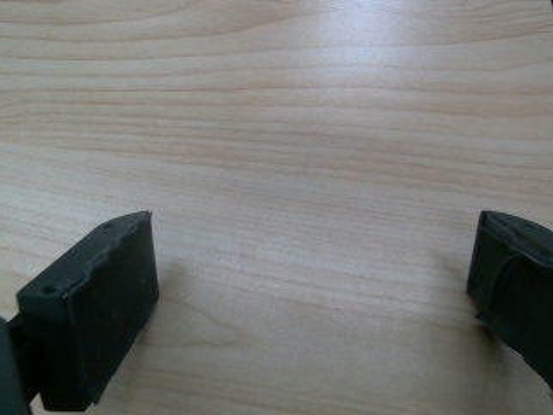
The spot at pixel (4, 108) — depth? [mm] Close to 132 mm.
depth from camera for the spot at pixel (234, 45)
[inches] Roughly 5.7 in.
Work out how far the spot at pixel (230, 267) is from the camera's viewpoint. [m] Roughly 0.104 m from the viewpoint.
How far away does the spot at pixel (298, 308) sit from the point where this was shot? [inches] I'd estimate 3.9 in.
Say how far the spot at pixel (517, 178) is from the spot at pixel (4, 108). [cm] Around 17.3 cm, point to point.
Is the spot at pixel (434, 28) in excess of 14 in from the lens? no
